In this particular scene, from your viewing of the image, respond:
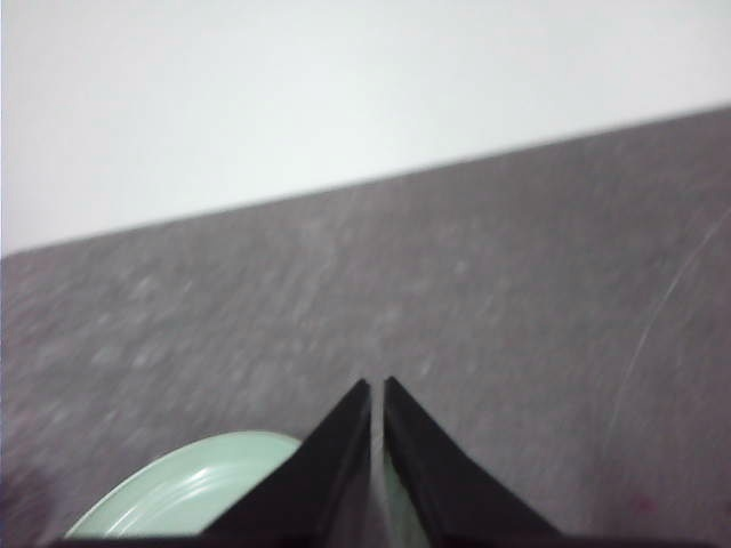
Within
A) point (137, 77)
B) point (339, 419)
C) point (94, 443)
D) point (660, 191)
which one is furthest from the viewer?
point (137, 77)

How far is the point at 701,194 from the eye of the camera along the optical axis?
477 mm

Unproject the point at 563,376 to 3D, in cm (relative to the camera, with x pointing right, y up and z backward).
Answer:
(12.6, -6.9, -34.5)

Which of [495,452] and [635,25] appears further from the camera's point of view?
[635,25]

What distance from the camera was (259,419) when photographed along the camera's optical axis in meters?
0.39

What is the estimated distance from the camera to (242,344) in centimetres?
48.1

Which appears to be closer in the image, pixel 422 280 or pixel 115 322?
pixel 422 280

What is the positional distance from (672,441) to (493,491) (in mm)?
265

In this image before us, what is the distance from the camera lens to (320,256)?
58.5 cm

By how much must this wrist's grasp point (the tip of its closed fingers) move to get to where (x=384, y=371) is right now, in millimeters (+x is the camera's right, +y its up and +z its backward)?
(7, -47, -274)

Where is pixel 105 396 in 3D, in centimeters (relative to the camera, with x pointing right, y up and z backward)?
(-24.4, -11.3, -47.1)

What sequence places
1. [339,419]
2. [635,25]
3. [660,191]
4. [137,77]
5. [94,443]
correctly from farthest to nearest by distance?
[137,77] > [635,25] > [660,191] > [94,443] > [339,419]

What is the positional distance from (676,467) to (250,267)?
0.47 meters

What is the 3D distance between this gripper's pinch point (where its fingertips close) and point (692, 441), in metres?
0.24

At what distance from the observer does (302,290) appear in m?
0.53

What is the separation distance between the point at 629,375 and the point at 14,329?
0.69m

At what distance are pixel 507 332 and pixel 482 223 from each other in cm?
18.0

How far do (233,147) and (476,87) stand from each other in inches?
13.54

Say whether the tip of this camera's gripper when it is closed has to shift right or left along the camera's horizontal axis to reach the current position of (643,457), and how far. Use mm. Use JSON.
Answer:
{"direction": "right", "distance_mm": 146}

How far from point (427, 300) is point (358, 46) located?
357 mm

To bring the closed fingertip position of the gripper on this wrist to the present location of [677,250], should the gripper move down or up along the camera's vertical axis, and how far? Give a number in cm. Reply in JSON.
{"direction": "up", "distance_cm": 4.8}

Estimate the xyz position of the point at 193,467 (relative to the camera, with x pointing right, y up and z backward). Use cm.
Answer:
(-12.1, -13.1, -34.6)

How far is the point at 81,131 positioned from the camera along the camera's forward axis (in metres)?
0.75

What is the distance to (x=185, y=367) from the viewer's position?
47.6cm

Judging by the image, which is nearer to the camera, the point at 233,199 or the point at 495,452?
the point at 495,452

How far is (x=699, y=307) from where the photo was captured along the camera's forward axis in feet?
1.19

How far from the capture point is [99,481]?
0.38 m
